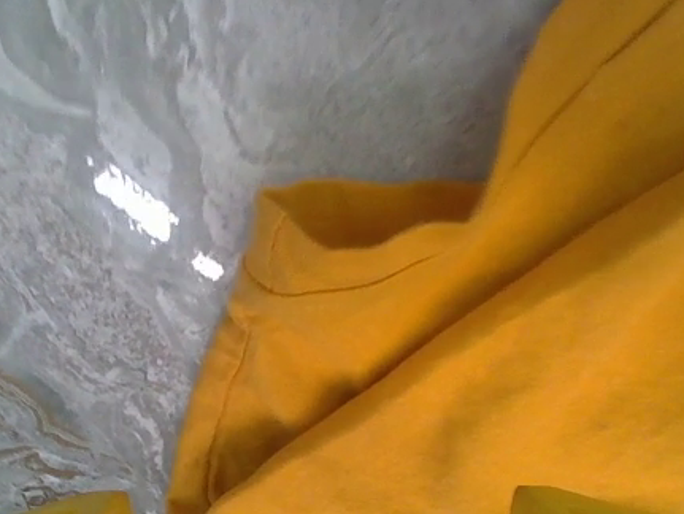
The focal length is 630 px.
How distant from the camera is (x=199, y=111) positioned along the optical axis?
0.434ft

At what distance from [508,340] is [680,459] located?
5.7cm

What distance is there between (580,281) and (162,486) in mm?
125

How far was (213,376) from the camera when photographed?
0.15 meters

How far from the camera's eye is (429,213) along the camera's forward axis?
0.13 m

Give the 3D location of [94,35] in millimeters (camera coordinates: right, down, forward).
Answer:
(-51, -45, 127)

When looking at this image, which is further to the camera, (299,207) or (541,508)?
(299,207)

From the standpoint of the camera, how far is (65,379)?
0.16 metres

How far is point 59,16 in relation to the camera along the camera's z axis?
12.5cm

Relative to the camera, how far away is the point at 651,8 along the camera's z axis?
12.1cm

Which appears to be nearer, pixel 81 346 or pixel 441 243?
pixel 441 243

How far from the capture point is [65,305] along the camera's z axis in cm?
15.1

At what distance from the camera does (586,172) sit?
13.1 centimetres

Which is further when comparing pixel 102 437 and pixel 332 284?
pixel 102 437

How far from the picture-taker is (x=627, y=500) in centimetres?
15.3

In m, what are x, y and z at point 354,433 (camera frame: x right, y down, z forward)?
(0.003, 0.041, 0.143)

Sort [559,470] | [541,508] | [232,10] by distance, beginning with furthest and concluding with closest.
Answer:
1. [559,470]
2. [232,10]
3. [541,508]

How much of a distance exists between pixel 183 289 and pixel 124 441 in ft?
0.17

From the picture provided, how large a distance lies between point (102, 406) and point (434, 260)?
98 millimetres

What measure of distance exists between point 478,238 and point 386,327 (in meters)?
0.03

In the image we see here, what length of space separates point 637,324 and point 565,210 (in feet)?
0.09

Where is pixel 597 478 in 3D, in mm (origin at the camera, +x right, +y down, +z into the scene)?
(62, 54, 151)

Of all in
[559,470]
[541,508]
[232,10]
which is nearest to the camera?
[541,508]
